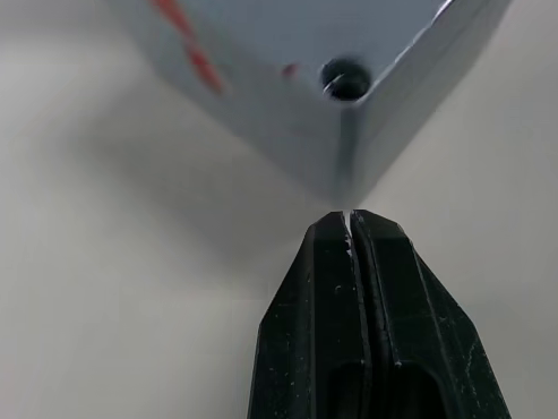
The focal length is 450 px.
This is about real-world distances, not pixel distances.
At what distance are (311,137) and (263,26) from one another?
0.059 ft

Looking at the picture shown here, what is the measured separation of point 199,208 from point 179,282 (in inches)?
0.74

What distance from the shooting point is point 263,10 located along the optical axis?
0.07 m

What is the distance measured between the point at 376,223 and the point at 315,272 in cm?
1.8

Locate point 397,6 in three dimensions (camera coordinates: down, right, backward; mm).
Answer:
(-30, 18, -64)

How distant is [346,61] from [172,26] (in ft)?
0.13

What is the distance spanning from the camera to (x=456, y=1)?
6.7 centimetres

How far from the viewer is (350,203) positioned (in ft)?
0.34

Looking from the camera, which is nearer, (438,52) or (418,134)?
(438,52)

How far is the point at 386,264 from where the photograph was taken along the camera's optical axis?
0.07m

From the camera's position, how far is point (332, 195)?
3.81 inches

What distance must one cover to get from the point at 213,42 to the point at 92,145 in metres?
0.06

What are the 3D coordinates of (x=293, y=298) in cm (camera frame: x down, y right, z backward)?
(1.3, 0.2, -6.7)

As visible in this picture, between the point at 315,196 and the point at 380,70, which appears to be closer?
the point at 380,70

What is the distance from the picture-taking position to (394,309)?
0.06 metres

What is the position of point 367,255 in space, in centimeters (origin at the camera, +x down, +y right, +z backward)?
(0.7, 1.4, -7.2)

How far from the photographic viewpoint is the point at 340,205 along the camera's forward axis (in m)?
0.11

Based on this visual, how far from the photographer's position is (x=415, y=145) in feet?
0.36

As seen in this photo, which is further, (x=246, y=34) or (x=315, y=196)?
(x=315, y=196)

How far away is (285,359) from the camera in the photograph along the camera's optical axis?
0.06 m
